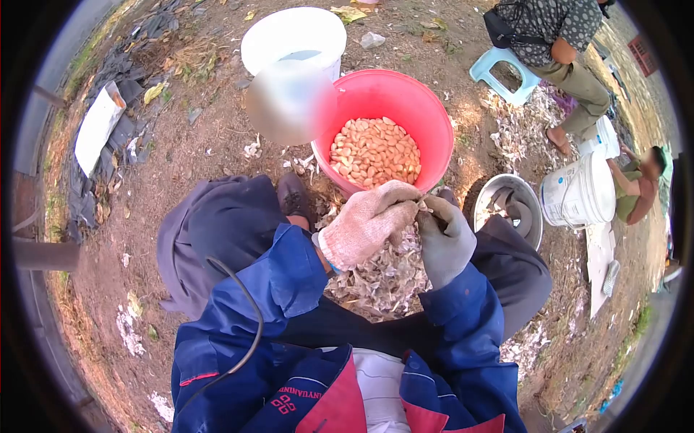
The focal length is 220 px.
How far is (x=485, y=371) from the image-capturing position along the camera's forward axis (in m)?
0.23

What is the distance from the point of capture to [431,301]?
1.038 feet

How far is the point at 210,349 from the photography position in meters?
0.20

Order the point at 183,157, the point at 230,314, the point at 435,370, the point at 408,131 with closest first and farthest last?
1. the point at 230,314
2. the point at 435,370
3. the point at 408,131
4. the point at 183,157

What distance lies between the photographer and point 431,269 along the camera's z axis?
0.974 ft

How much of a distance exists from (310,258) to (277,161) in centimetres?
59.4

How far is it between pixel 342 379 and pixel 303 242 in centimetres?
18.5

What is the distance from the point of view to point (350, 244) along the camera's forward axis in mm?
264

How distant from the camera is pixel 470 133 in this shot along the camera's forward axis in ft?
2.57

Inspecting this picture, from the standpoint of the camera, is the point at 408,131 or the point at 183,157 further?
the point at 183,157

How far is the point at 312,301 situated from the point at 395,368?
0.19m

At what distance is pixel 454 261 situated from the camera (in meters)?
0.28

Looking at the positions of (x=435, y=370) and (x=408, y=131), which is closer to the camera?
(x=435, y=370)

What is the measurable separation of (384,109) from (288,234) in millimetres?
464

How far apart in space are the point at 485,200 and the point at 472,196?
5.7 centimetres

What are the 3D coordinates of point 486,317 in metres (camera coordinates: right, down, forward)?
(0.222, 0.177, 0.279)

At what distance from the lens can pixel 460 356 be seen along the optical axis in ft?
0.88

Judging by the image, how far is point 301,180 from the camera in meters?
0.76

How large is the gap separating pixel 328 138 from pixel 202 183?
1.670 feet

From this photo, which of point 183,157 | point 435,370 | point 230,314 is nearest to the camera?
point 230,314

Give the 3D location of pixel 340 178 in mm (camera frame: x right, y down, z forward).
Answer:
(-18, -57, 428)

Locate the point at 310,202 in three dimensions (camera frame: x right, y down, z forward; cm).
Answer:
(-13.5, -1.8, 77.0)
